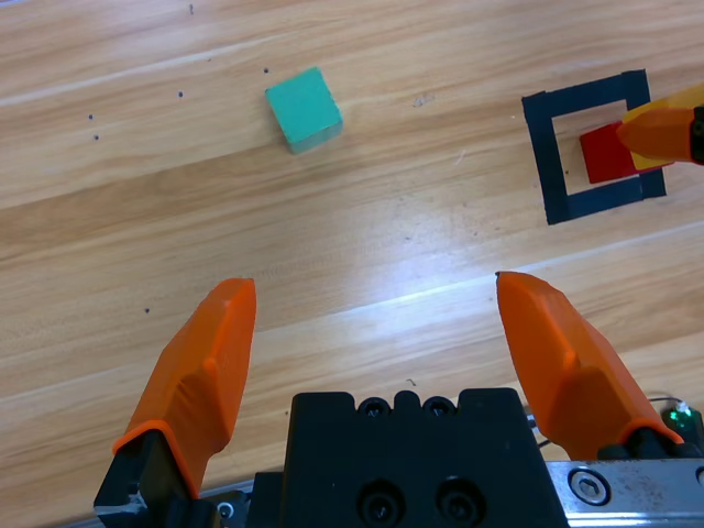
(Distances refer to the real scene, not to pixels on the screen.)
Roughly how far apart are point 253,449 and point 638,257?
35.1cm

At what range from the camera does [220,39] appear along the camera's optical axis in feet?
1.059

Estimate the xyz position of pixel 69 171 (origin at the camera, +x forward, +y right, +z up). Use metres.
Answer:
(0.325, -0.213, 0.073)

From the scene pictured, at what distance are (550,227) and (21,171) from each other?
412 millimetres

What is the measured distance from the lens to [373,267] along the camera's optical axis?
342 millimetres

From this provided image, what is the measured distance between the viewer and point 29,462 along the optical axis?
341 mm

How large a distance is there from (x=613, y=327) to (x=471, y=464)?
34.9 cm

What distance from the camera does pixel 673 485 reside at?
6.9cm

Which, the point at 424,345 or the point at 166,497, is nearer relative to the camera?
the point at 166,497

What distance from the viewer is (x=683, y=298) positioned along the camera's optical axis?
0.356 m

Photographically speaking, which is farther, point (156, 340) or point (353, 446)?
point (156, 340)

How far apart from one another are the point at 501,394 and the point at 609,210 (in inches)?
12.99

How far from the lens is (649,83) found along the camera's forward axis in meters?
0.340

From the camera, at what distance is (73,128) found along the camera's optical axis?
323 mm

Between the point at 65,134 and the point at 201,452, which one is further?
the point at 65,134

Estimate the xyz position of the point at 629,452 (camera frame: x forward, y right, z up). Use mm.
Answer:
(82, 53, -35)

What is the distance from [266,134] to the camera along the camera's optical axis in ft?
1.083

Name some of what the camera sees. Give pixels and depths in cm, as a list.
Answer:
- green cube (304, 108): 29.0 cm
- worktop (363, 253): 34.1 cm
